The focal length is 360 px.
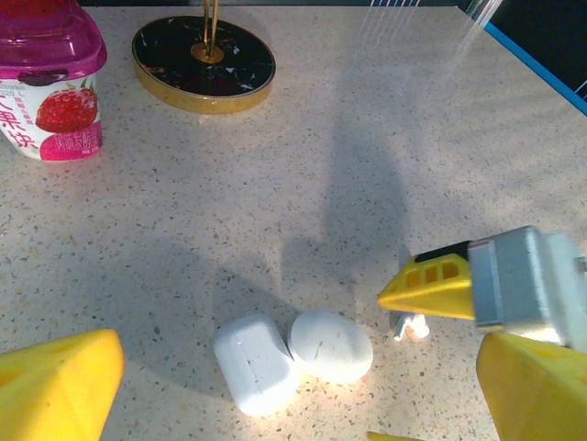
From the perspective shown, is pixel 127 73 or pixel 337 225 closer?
pixel 337 225

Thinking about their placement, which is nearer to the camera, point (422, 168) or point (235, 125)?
point (235, 125)

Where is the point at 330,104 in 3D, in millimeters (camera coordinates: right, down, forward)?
(45, -139, 430)

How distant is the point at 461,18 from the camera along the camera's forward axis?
2.247 feet

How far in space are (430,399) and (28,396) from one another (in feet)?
0.872

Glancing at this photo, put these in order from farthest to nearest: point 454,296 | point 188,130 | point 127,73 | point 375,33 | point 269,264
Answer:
point 375,33
point 127,73
point 188,130
point 269,264
point 454,296

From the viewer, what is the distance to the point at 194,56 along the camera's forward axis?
384 millimetres

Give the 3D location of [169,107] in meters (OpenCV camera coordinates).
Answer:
(-0.126, -0.114, 0.362)

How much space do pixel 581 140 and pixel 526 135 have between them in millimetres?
108

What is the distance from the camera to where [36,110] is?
244mm

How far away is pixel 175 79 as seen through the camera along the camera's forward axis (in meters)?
0.356

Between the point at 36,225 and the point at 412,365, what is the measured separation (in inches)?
11.84

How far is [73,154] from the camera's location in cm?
29.1

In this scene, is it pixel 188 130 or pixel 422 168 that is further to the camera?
pixel 422 168

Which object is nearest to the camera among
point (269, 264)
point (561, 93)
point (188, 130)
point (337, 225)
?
point (269, 264)

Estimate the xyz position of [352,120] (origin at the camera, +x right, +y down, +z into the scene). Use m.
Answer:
(0.070, -0.117, 0.422)

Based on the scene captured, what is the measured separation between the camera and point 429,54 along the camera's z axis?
22.36 inches

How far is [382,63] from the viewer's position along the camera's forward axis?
51.3 cm

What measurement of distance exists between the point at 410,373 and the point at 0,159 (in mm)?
363

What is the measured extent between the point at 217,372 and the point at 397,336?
136 millimetres

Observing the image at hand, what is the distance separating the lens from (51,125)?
25.9 cm

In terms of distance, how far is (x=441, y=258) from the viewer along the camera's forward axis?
0.701 feet

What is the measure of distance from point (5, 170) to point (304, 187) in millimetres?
248
